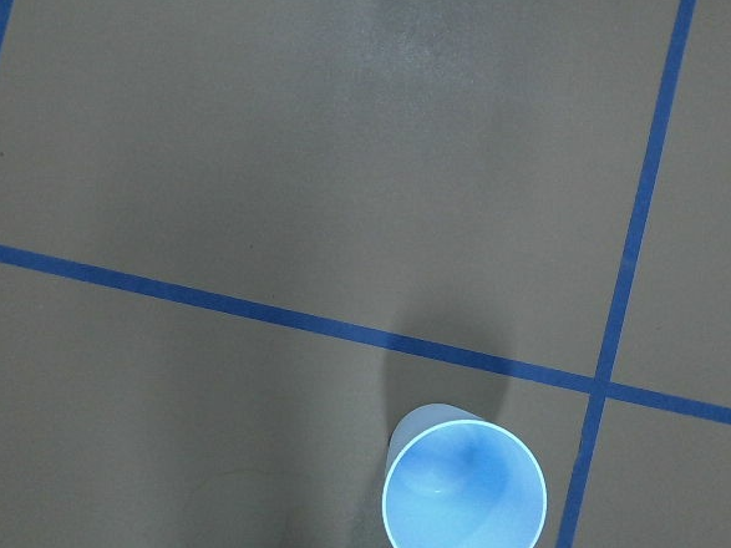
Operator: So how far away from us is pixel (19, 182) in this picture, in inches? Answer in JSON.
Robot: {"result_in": 13.2}
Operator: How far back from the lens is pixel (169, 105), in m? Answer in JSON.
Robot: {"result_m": 0.337}
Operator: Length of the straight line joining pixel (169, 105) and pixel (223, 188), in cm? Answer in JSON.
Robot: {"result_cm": 5.8}
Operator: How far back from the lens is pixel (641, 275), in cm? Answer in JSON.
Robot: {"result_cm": 35.1}
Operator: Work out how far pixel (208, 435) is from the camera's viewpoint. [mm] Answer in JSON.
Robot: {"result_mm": 343}
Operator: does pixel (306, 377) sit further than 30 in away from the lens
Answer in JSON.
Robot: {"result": false}
